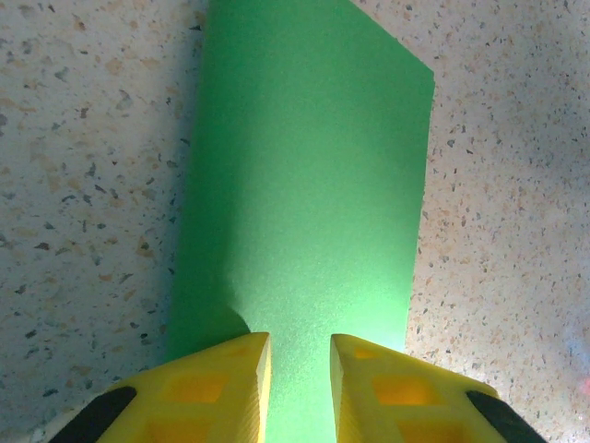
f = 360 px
depth at the spot at pixel [333, 30] (centimeters): 11.8
depth at the spot at pixel [444, 66] (centimeters): 14.5
depth at the spot at pixel [522, 83] (centimeters): 16.8
depth at the spot at pixel [58, 234] (centimeters): 8.8
depth at the spot at pixel [73, 293] (centimeters): 9.0
